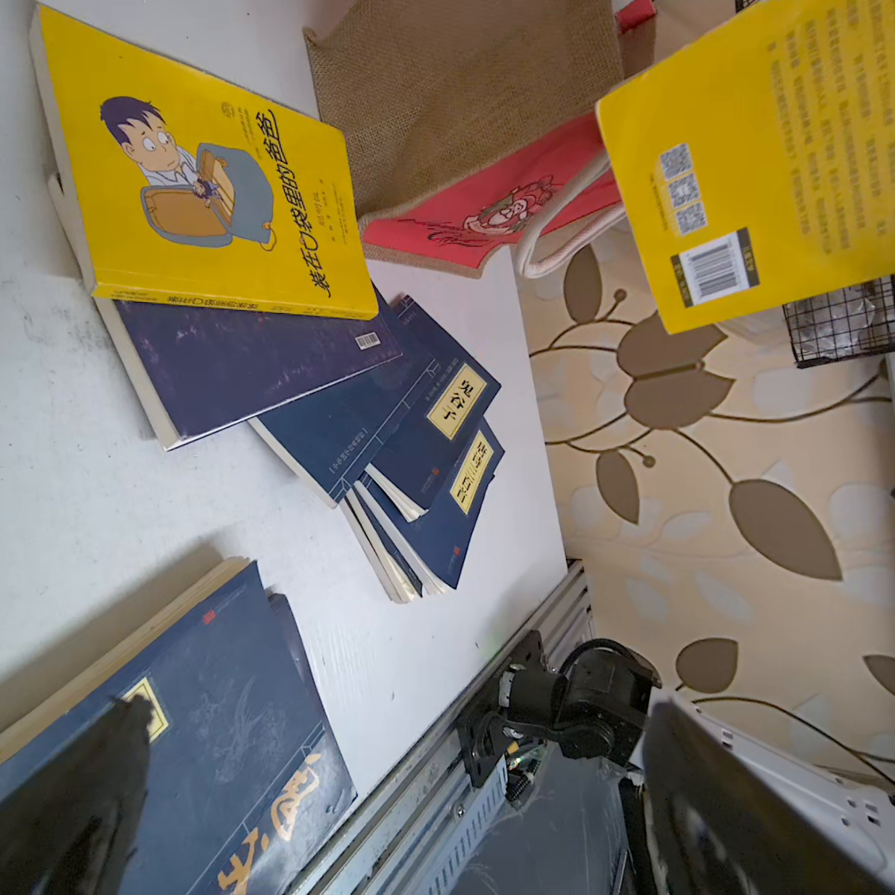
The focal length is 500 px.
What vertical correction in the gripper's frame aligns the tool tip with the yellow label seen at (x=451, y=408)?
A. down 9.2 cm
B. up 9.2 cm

A

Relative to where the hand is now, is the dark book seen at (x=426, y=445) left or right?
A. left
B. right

B

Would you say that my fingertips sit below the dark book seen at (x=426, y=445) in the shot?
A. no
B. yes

B

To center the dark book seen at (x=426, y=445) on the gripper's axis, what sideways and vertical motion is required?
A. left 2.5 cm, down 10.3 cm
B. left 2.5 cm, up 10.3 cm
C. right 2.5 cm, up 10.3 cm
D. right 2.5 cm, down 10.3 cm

D

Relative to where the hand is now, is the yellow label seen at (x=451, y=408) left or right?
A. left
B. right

B

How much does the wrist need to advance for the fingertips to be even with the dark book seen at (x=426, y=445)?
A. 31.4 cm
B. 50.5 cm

A

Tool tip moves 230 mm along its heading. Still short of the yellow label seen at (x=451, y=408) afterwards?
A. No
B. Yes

B

